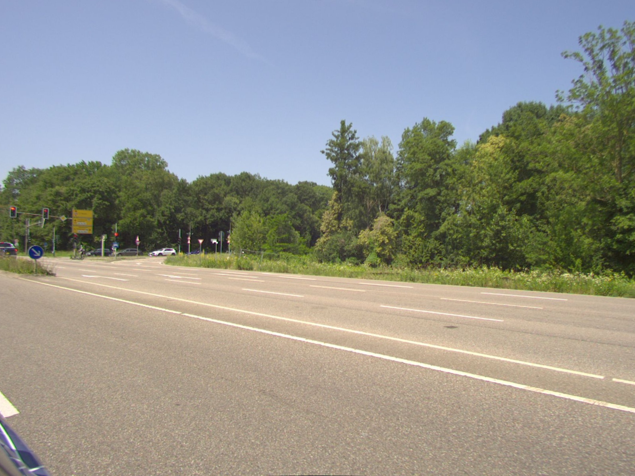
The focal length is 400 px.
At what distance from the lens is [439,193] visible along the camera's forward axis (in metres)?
49.1

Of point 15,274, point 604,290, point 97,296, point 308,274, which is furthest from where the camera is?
point 308,274

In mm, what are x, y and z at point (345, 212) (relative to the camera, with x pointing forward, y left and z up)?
(61722, -4377, 3978)

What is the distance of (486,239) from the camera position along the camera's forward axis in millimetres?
45559

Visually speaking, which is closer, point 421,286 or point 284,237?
point 421,286

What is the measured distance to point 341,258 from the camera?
5446 cm

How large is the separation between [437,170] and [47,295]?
45.5 m

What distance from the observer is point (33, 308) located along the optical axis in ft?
30.6

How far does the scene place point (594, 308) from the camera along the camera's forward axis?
11240 mm

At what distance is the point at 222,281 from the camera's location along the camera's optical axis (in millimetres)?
19947

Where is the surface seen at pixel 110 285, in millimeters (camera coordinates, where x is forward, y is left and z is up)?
(15611, 8134, -1802)

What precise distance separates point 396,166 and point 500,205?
1936cm

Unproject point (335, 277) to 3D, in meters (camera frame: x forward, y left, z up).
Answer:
(25.85, -1.19, -2.47)

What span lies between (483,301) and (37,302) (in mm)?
12805

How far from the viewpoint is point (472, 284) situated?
769 inches

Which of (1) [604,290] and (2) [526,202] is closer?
(1) [604,290]

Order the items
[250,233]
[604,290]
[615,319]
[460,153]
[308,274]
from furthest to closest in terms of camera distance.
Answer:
[250,233] → [460,153] → [308,274] → [604,290] → [615,319]

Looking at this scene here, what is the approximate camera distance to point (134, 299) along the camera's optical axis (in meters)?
10.7

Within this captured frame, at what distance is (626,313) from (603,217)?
57.1ft

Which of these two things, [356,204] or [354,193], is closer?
[354,193]

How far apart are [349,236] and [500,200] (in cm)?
1999

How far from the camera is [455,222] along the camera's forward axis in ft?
152

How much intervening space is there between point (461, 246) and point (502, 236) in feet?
20.4
